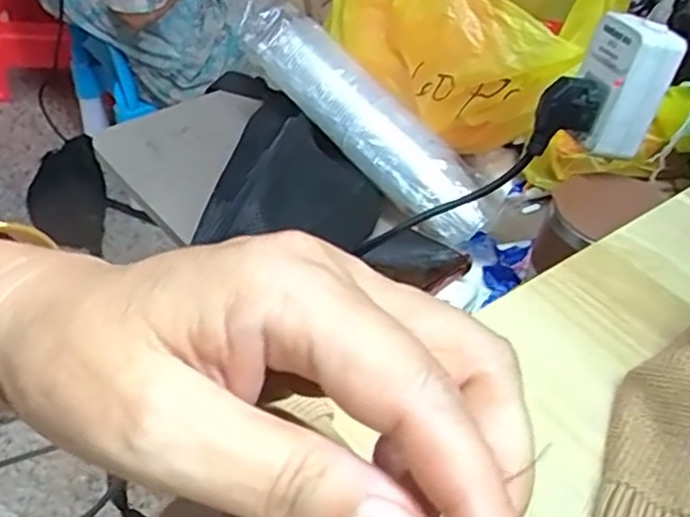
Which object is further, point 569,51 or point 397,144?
point 397,144

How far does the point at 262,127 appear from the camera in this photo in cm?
67.7

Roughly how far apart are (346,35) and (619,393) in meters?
0.519

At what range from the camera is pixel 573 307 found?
365mm

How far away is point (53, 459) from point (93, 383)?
1.039 m

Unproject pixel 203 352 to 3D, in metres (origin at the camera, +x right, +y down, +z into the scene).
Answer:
(-0.030, 0.020, 0.149)

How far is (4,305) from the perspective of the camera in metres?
0.175

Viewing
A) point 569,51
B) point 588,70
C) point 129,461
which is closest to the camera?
point 129,461

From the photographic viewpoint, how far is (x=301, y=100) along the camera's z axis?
26.32 inches

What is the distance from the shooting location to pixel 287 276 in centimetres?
14.6

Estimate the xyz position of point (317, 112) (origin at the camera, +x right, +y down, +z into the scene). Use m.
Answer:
(-0.025, -0.134, 0.657)

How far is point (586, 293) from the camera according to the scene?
370 mm

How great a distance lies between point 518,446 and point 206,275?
0.075 meters

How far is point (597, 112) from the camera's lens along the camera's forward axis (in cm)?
48.4

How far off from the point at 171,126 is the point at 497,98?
13.45 inches

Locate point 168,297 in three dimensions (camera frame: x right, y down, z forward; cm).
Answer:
(-3.7, 0.8, 15.0)

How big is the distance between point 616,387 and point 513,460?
7.68 inches

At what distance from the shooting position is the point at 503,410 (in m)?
0.152

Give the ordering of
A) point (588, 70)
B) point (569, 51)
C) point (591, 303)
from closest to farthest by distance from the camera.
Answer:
1. point (591, 303)
2. point (588, 70)
3. point (569, 51)

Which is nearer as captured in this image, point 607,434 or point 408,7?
point 607,434

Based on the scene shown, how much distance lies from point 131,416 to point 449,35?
529 millimetres

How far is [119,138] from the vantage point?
761mm

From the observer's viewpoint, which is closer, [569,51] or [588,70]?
[588,70]
